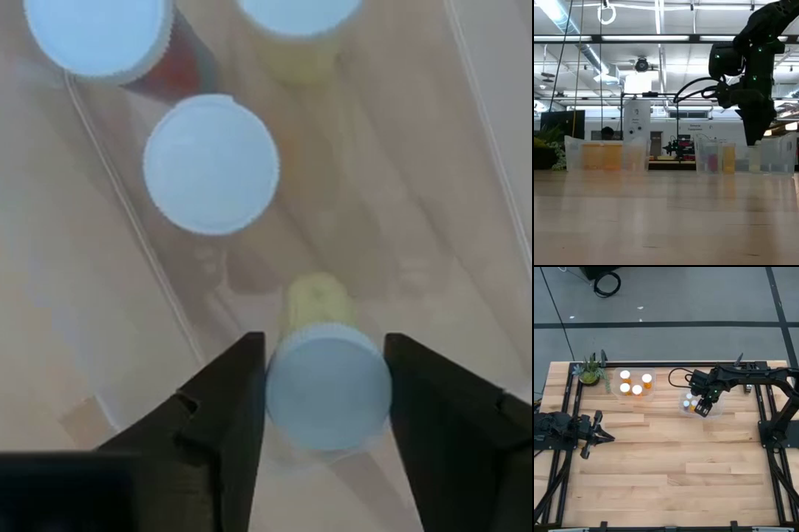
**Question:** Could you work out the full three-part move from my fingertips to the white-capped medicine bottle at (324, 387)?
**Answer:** Move the gripper 2 mm left, 2 mm down and 12 mm back.

